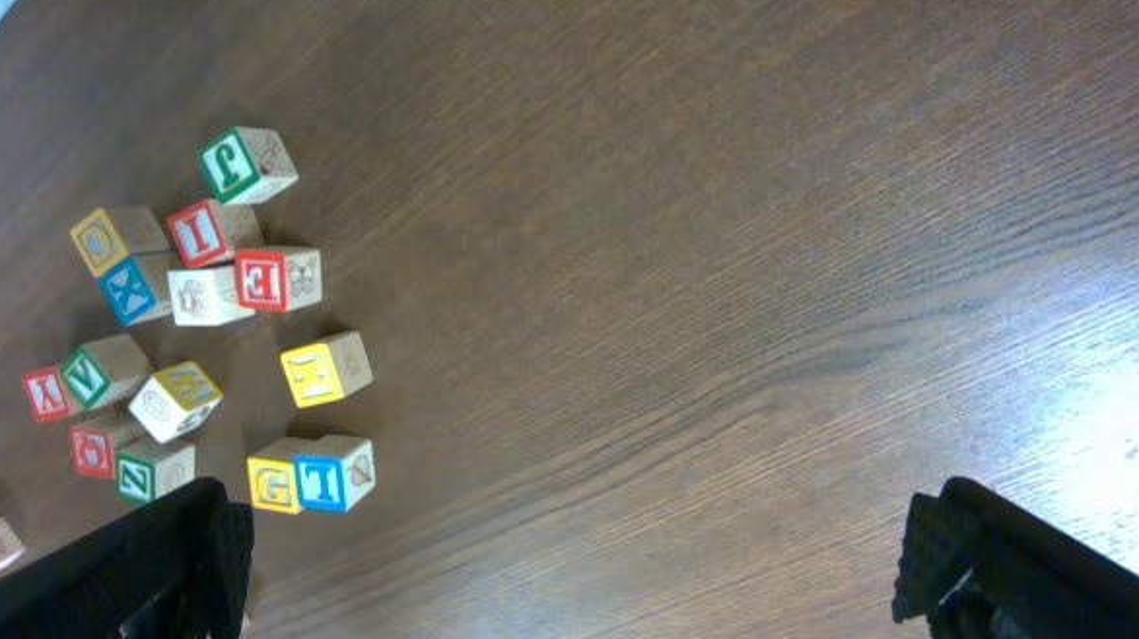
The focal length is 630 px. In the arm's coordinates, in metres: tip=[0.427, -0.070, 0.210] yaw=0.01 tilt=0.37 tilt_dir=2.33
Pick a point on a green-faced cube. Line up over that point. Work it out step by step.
Green-faced cube: pixel (245, 162)
Going straight down, the gripper lands at: (664, 292)
Gap right in the picture ≈ -0.205 m
Gap up in the picture ≈ 0.061 m
Picture right, in the arm's axes = (cos(yaw), sin(yaw)) = (cos(0.01), sin(0.01)) = (1.000, 0.010)
Picture up, in the arm's axes = (-sin(yaw), cos(yaw)) = (-0.010, 1.000)
Move = gap right · picture right + gap up · picture up = -0.205 · (1.000, 0.010) + 0.061 · (-0.010, 1.000) = (-0.206, 0.059) m
Target = tip + move = (0.427, -0.070) + (-0.206, 0.059) = (0.221, -0.011) m
Length of the move = √((-0.206)² + 0.059²) = 0.214 m
Lined up already (within 0.02 m)? 0.214 ≥ 0.02, so no
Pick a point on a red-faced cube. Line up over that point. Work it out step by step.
Red-faced cube: pixel (275, 270)
Going straight down, the gripper lands at: (664, 292)
Gap right in the picture ≈ -0.194 m
Gap up in the picture ≈ 0.006 m
Picture right, in the arm's axes = (cos(yaw), sin(yaw)) = (cos(0.01), sin(0.01)) = (1.000, 0.010)
Picture up, in the arm's axes = (-sin(yaw), cos(yaw)) = (-0.010, 1.000)
Move = gap right · picture right + gap up · picture up = -0.194 · (1.000, 0.010) + 0.006 · (-0.010, 1.000) = (-0.194, 0.004) m
Target = tip + move = (0.427, -0.070) + (-0.194, 0.004) = (0.233, -0.066) m
Length of the move = √((-0.194)² + 0.004²) = 0.194 m
Lined up already (within 0.02 m)? 0.194 ≥ 0.02, so no
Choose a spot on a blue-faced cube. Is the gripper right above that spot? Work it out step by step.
Blue-faced cube: pixel (337, 474)
Going straight down, the gripper lands at: (664, 292)
Gap right in the picture ≈ -0.165 m
Gap up in the picture ≈ -0.102 m
Picture right, in the arm's axes = (cos(yaw), sin(yaw)) = (cos(0.01), sin(0.01)) = (1.000, 0.010)
Picture up, in the arm's axes = (-sin(yaw), cos(yaw)) = (-0.010, 1.000)
Move = gap right · picture right + gap up · picture up = -0.165 · (1.000, 0.010) + (-0.102) · (-0.010, 1.000) = (-0.164, -0.104) m
Target = tip + move = (0.427, -0.070) + (-0.164, -0.104) = (0.263, -0.174) m
Length of the move = √((-0.164)² + (-0.104)²) = 0.194 m
Lined up (within 0.02 m)? 0.194 ≥ 0.02, so no
